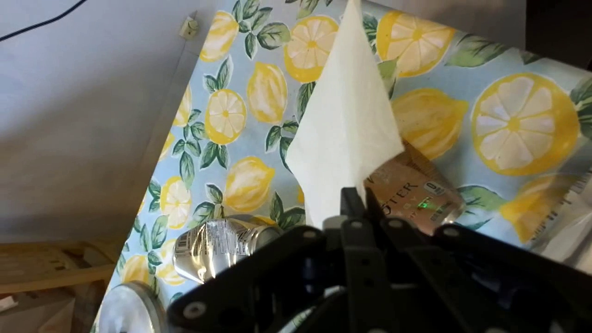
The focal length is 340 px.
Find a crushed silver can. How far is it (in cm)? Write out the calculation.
Location: (220, 242)
Endpoints: (175, 270), (257, 219)
Apparent span = √((257 - 175)² + (270 - 219)²) = 97 px
Physical span ≈ 12.1 cm
Distance from the camera = focal length × physical span / apparent span = 340 × 12.1 / 97 = 42.4 cm
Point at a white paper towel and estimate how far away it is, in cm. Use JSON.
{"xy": [346, 141], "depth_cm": 17.5}
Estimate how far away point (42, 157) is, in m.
1.323
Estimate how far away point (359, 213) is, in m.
0.138
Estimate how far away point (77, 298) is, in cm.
127.6
